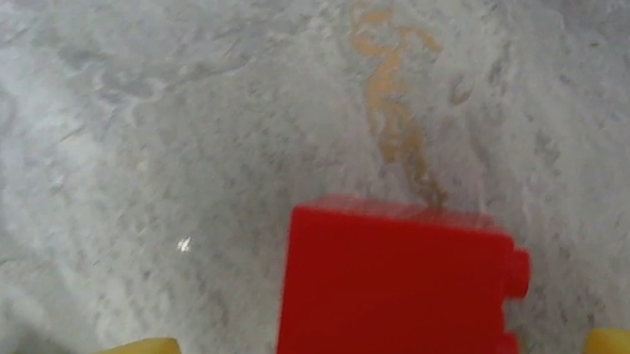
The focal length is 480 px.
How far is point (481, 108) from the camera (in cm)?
11.1
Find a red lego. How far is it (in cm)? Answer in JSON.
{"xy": [400, 302], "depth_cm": 8.2}
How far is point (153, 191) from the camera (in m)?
0.121
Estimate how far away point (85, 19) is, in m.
0.122
